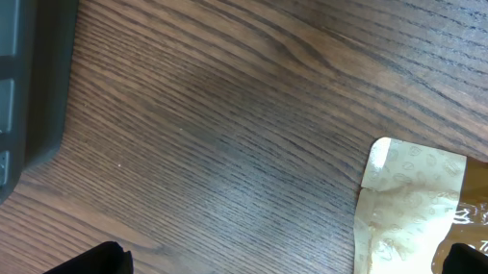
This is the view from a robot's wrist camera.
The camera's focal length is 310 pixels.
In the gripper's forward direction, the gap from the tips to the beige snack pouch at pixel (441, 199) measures 2.4 in.
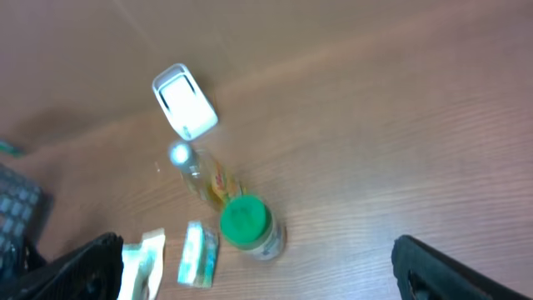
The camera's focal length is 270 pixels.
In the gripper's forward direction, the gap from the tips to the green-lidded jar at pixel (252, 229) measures 7.4 in.
